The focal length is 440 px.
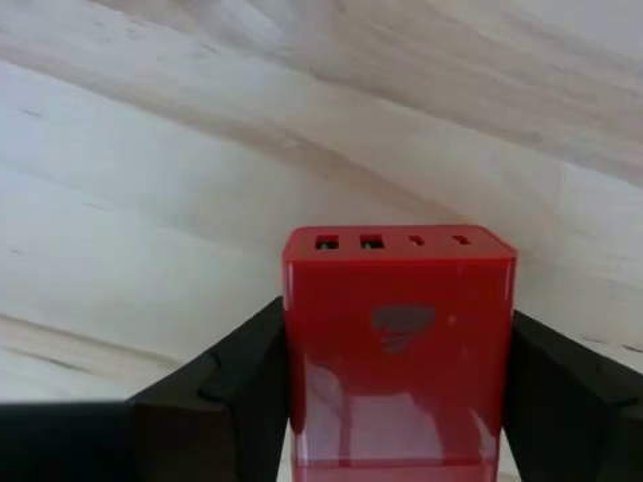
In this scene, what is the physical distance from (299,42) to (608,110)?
72mm

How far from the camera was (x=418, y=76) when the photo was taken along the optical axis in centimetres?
9.5

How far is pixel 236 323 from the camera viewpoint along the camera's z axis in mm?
111

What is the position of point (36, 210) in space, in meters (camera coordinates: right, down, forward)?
(-0.066, -0.007, 0.106)

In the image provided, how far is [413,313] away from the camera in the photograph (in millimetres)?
81

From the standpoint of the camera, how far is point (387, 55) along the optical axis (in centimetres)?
9.4

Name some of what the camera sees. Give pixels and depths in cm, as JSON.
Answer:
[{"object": "glossy red block", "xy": [399, 351], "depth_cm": 8.3}]

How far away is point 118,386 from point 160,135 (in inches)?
2.62

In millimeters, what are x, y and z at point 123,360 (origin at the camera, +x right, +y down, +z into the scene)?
(-51, 31, 115)

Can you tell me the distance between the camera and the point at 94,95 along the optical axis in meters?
0.098

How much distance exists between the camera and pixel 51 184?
10.4cm

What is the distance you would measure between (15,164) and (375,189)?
83 millimetres

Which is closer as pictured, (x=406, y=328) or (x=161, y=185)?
(x=406, y=328)

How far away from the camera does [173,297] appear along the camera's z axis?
0.110 meters

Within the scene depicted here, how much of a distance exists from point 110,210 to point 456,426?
0.298ft

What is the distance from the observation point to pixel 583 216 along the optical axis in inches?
3.98

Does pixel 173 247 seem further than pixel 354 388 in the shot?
Yes
